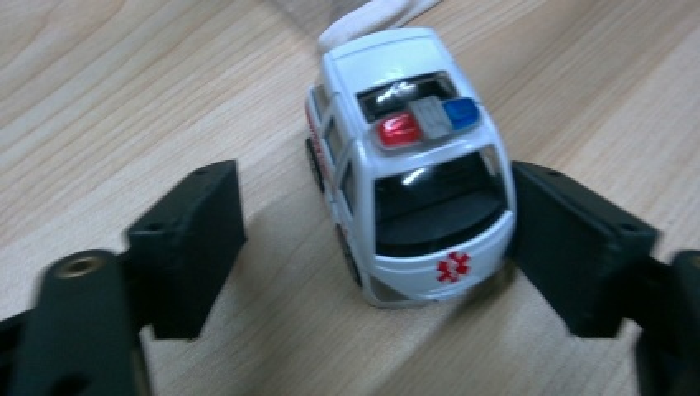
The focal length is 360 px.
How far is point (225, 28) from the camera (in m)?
0.135
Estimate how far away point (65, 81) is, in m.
0.124
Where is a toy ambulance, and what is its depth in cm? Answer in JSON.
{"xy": [406, 152], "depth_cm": 7.5}
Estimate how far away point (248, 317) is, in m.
0.093
